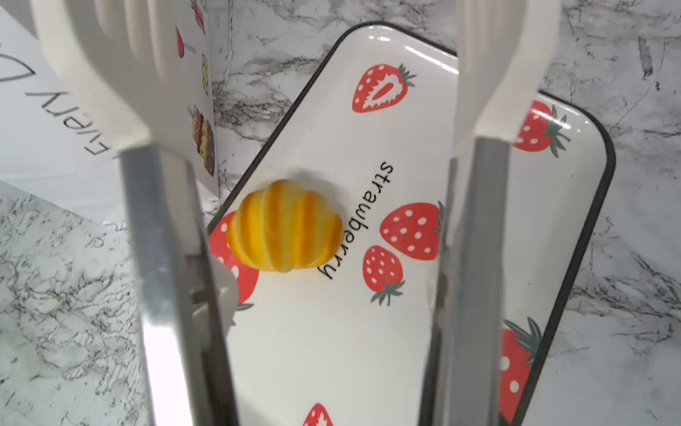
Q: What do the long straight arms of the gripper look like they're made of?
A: Shiny metal
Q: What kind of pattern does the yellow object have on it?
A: It has alternating stripes of deeper orange-yellow and paler yellow running across its ridged surface.
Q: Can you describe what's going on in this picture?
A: A gripper with pale tips and shiny arms is held above a white, dark-edged tray decorated with red fruit. A striped, ridged yellow item that looks like a small pastry rests on it. The surface underneath has a grey and white marbled look, and a white printed item sits at the upper left.
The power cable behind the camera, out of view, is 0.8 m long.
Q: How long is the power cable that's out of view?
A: The power cable is 0.8 m long.
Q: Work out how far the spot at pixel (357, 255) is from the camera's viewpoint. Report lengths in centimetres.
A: about 32.7 centimeters
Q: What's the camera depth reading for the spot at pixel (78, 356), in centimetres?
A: about 32.5 centimeters
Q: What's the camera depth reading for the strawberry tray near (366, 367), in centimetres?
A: about 30.4 centimeters
